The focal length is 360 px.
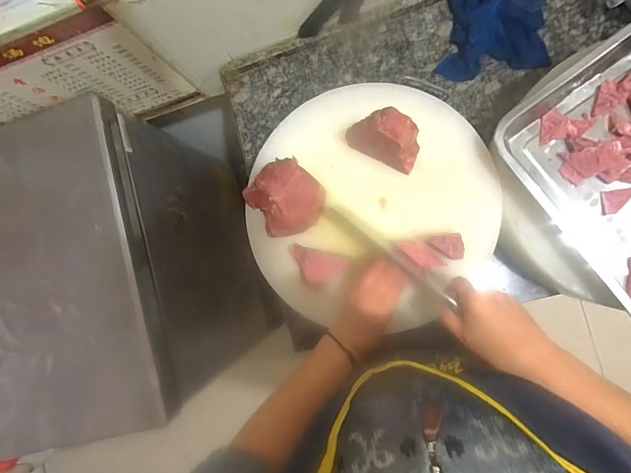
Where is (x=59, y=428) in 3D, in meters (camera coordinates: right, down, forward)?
(-0.451, 0.338, 0.629)

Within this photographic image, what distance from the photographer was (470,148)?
51.4 centimetres

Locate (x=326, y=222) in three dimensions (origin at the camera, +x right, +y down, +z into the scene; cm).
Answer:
(1.7, -2.1, 54.5)

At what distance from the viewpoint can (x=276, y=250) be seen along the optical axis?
55.0 centimetres

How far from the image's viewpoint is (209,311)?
2.705 feet

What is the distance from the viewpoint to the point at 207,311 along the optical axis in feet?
2.68

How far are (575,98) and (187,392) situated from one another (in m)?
0.80

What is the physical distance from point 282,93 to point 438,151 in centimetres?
31.2

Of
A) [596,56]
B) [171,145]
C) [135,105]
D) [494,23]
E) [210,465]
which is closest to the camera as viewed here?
[210,465]

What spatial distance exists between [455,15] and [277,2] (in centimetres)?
30.7

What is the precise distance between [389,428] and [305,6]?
0.60 m

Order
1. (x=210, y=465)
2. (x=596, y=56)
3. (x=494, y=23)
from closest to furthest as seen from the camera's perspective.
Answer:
1. (x=210, y=465)
2. (x=596, y=56)
3. (x=494, y=23)

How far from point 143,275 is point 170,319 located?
10.9 cm

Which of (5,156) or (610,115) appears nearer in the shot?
(610,115)

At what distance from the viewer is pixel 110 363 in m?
0.61

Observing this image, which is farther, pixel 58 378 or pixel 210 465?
pixel 58 378

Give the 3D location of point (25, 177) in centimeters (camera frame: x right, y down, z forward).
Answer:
(-51.4, -10.5, 63.3)

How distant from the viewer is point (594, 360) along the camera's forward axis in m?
1.27

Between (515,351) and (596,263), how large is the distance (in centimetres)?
20.8

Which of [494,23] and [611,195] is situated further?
[494,23]

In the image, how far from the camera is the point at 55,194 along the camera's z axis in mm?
642

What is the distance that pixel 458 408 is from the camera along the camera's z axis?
0.24 metres

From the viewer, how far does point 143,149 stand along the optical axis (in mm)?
730
